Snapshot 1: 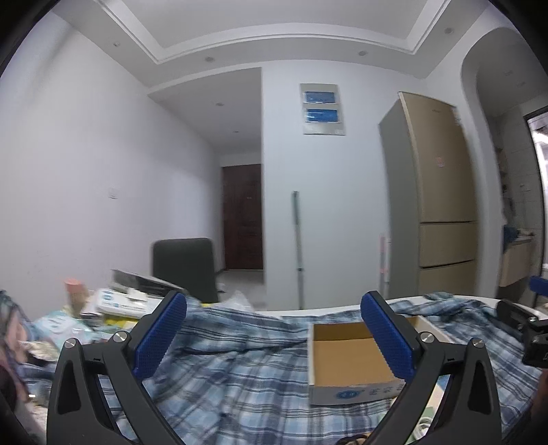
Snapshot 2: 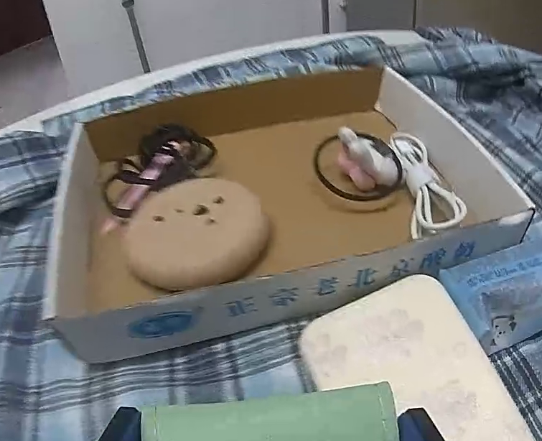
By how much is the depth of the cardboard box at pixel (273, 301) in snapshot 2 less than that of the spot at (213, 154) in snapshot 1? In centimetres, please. 357.6
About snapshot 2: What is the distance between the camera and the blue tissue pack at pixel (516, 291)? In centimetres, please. 17.7
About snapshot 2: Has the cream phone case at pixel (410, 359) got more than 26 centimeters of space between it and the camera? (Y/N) N
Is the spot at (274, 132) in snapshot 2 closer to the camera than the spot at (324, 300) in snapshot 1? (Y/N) Y
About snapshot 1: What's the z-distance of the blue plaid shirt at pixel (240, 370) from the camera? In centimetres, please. 28.4
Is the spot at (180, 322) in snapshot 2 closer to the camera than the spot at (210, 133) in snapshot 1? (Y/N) Y
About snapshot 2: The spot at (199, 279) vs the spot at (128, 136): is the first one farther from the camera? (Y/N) N
